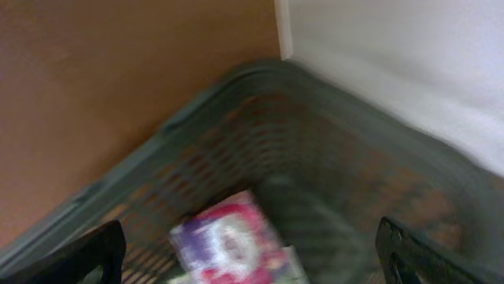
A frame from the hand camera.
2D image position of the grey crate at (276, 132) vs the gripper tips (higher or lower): Higher.
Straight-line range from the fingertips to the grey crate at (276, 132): 12 inches.
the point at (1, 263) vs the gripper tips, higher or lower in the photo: Lower.
